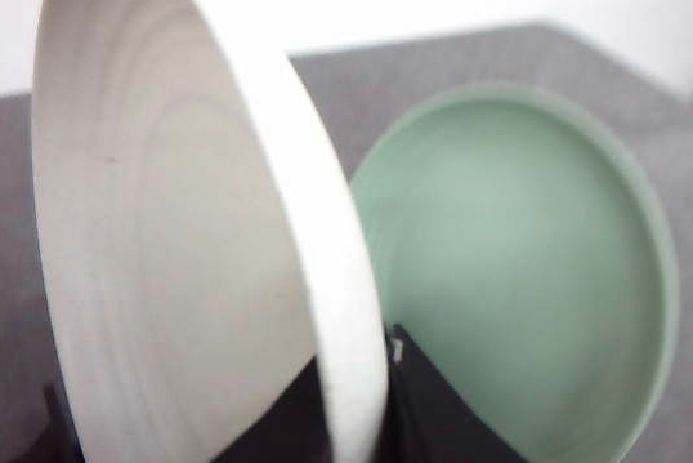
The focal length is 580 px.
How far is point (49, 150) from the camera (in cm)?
21.9
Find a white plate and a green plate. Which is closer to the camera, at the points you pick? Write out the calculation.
White plate: at (173, 261), depth ≈ 19.9 cm
Green plate: at (519, 272), depth ≈ 30.3 cm
Compare the depths: 19.9 < 30.3
Answer: white plate
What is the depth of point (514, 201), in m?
0.311
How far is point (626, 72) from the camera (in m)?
0.832
